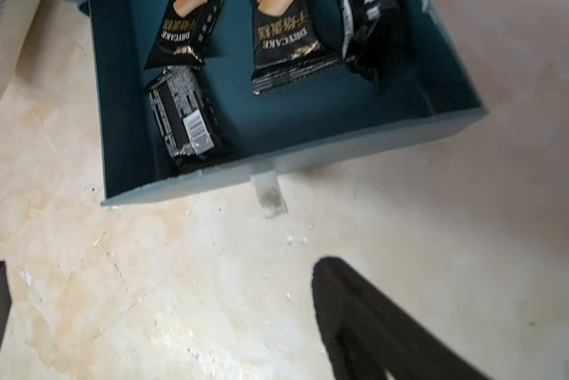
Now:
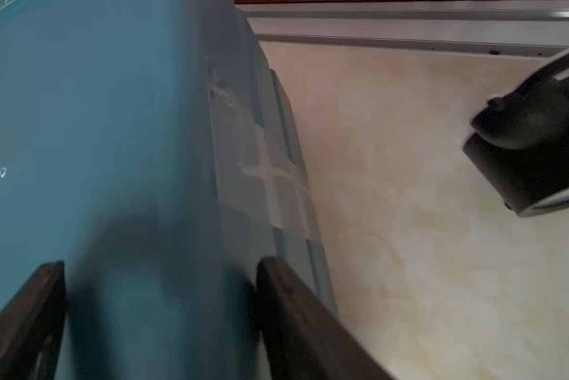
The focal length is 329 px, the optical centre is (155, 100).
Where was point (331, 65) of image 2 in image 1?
out of view
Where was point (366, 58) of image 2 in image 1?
out of view
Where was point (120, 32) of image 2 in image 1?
out of view
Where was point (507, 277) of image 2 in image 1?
out of view
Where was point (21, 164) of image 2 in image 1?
out of view
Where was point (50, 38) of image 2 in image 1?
out of view
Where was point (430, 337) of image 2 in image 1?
out of view
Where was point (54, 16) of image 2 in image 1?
out of view
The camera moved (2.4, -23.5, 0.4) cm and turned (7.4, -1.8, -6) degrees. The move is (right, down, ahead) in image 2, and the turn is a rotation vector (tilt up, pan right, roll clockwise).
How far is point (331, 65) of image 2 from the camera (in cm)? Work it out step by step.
Same point in image 1: out of view, so can't triangulate
Depth: about 30.9 cm
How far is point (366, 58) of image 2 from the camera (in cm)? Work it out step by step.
Same point in image 1: out of view, so can't triangulate
Depth: about 29.4 cm
